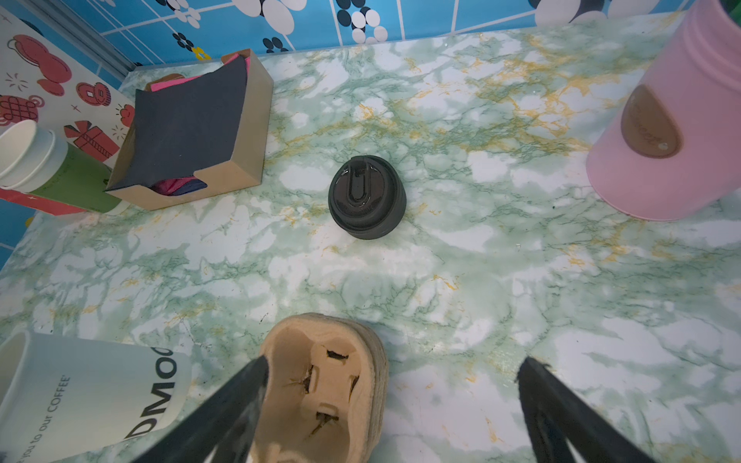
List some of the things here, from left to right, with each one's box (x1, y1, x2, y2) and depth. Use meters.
1. cardboard box: [108, 49, 273, 210], 0.346 m
2. black cloth: [108, 57, 247, 190], 0.381 m
3. brown cardboard cup holder: [251, 314, 388, 463], 0.227 m
4. black plastic lid: [328, 156, 406, 239], 0.287 m

